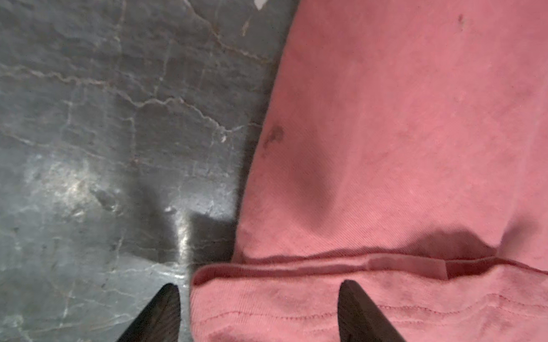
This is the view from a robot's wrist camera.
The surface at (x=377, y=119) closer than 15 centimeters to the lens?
Yes.
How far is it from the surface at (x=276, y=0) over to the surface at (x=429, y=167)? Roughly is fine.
9 centimeters.
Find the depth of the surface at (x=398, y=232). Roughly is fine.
13 centimeters.
